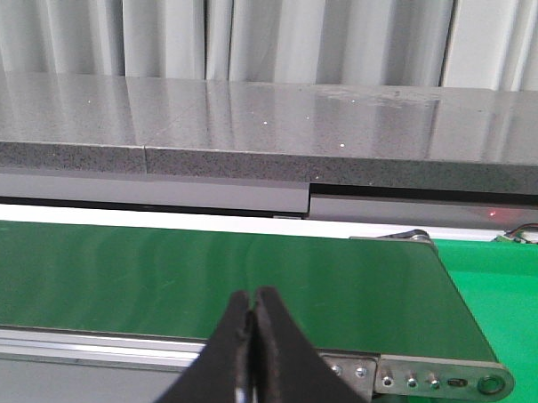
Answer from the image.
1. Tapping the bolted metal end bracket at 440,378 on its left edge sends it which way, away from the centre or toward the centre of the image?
away from the centre
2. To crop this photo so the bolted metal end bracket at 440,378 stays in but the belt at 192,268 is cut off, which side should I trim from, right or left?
left
